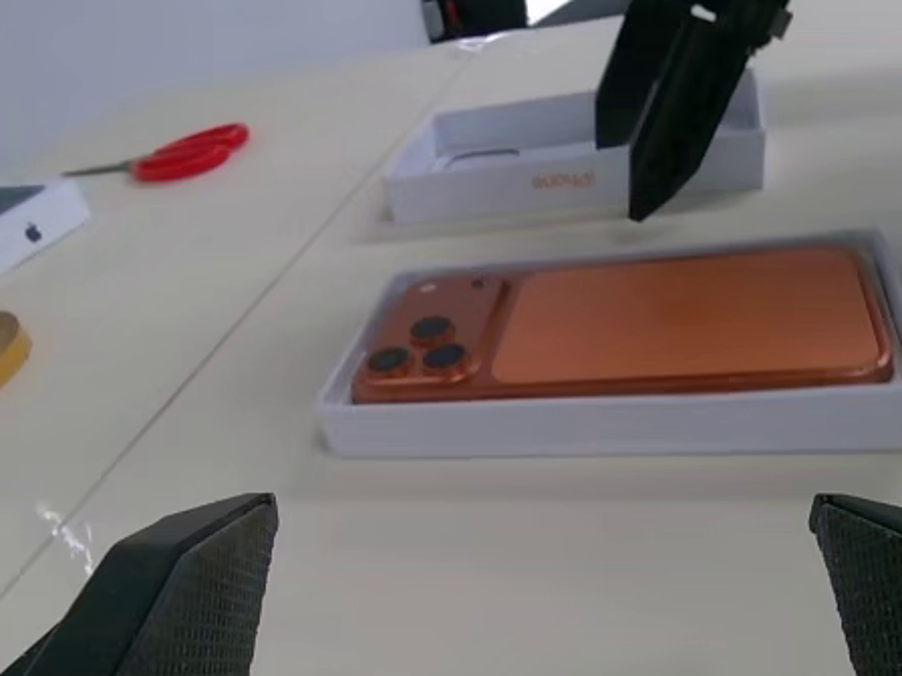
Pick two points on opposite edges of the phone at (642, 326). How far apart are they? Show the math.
True span ≈ 15.4 cm
Edge pixels: (372, 342), (880, 312)
Span in pixels = sqrt((880 - 372)^2 + (342 - 312)^2) = 509 px
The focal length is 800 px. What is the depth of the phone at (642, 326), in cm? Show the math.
Depth = focal length * true span / span in pixels = 800 * 15.4 / 509 = 24.2 cm
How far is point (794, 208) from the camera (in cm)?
32.5
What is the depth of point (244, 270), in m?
0.397
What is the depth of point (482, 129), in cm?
43.5
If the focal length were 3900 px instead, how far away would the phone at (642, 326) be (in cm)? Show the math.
Depth = focal length * true span / span in pixels = 3900 * 15.4 / 509 = 118.0 cm
